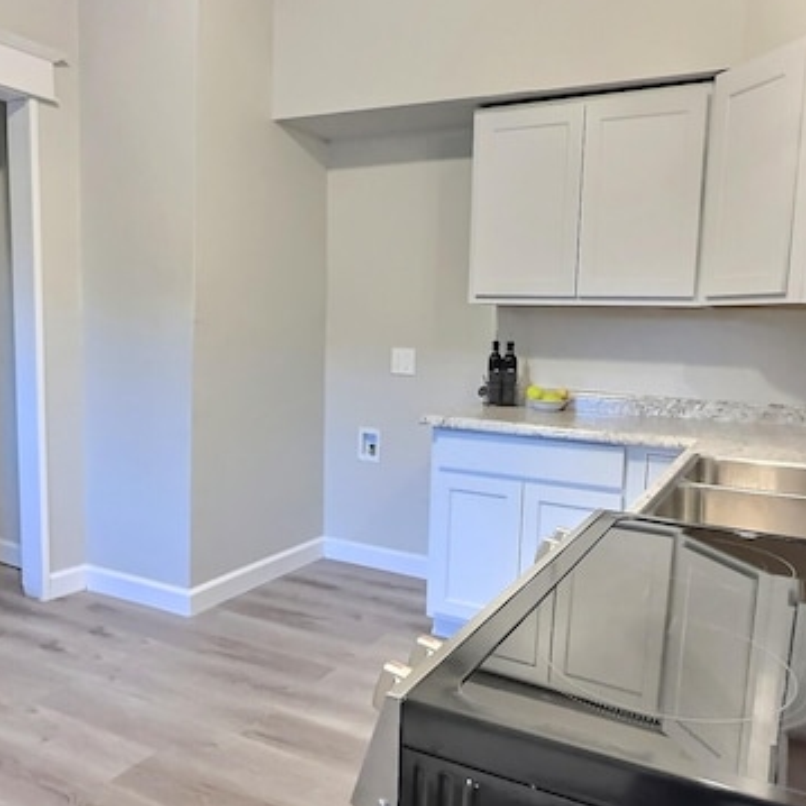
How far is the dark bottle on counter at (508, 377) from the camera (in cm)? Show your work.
Opposite edges: (510, 341), (509, 406)
Real size ≈ 27.4 cm
Apparent size = √((510 - 509)² + (406 - 341)²) = 65 px
Focal length ≈ 770 px
Depth = focal length × real size / apparent size = 770 × 27.4 / 65 = 324.6 cm
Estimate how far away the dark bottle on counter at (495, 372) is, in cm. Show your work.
Opposite edges: (494, 340), (494, 406)
Real size ≈ 27.9 cm
Apparent size = 406 - 340 = 66 px
Depth = focal length × real size / apparent size = 770 × 27.9 / 66 = 325.5 cm
